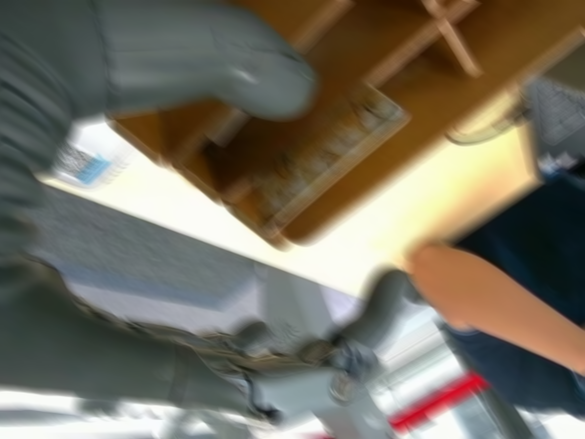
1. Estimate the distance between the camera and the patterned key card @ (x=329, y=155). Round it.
0.12 metres.
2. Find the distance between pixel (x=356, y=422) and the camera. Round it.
1.04 metres.
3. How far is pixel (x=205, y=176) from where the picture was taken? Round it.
0.15 metres.
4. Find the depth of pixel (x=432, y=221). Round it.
0.49 metres.
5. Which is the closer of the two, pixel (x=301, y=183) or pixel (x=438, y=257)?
Pixel (x=301, y=183).
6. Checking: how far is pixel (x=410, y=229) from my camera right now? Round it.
0.49 metres.
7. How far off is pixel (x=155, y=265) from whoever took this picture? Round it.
1.62 metres.
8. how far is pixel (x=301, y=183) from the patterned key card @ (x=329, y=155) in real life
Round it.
0.01 metres.
